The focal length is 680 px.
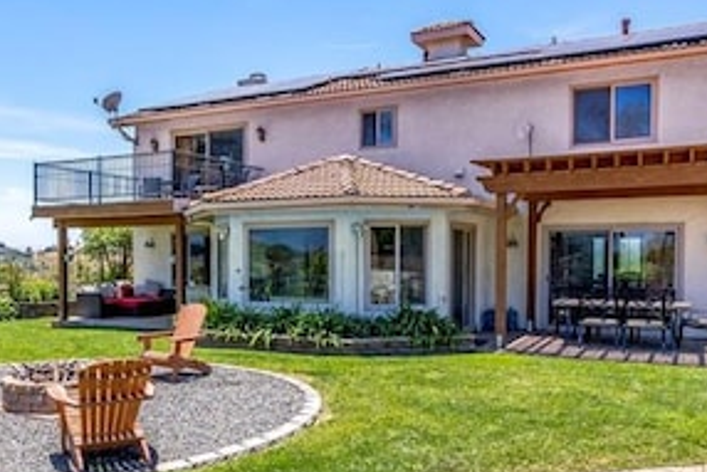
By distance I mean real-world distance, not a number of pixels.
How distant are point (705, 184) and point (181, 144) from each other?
48.0 feet

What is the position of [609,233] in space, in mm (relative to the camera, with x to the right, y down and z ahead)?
(5930, -9, 17022)

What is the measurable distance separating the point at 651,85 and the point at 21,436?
601 inches

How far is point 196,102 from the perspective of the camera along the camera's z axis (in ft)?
72.7

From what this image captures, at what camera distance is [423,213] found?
1567 cm

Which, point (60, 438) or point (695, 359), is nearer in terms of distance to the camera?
point (60, 438)

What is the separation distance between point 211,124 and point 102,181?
157 inches

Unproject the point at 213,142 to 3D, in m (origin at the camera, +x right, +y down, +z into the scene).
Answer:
(-4.56, -2.97, 21.41)

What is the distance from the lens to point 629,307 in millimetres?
15027

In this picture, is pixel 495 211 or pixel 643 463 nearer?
pixel 643 463

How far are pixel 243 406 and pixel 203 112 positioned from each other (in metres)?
13.9

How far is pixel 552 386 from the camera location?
10327mm

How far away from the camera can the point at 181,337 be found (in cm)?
1118

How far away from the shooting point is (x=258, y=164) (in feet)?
67.7

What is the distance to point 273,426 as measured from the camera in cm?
794

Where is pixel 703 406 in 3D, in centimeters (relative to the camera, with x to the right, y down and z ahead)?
(447, 225, 933)

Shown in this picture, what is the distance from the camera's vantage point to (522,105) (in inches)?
701

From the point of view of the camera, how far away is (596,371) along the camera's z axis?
38.4 feet

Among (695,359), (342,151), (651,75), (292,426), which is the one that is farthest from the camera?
(342,151)

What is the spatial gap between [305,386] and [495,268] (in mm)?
7408

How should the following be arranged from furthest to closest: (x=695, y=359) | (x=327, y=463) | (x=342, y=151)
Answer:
(x=342, y=151) > (x=695, y=359) > (x=327, y=463)

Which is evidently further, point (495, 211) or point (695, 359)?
point (495, 211)

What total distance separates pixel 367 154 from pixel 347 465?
13.8 metres
